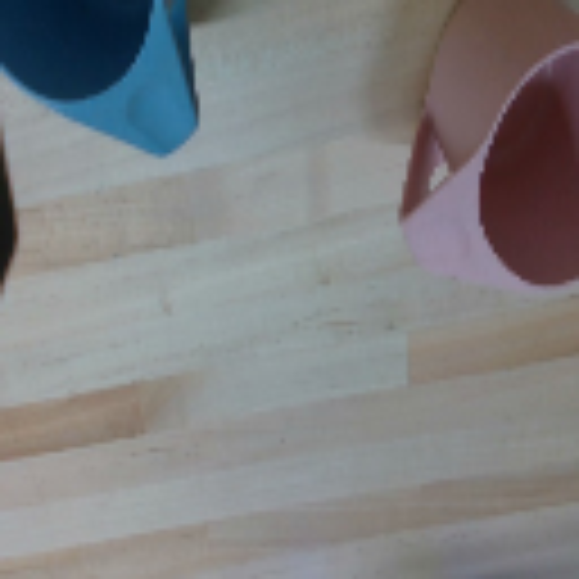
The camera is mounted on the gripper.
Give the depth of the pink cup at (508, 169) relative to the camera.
about 0.304 m
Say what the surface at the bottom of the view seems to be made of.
It seems to be made of wood.
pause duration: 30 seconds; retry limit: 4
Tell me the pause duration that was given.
30 seconds
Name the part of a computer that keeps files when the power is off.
The storage drive
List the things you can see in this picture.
I can see a blue cup, a pink cup, part of a dark object at the left edge, and a light striped surface beneath them.
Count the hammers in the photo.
There are no hammers in the photo.
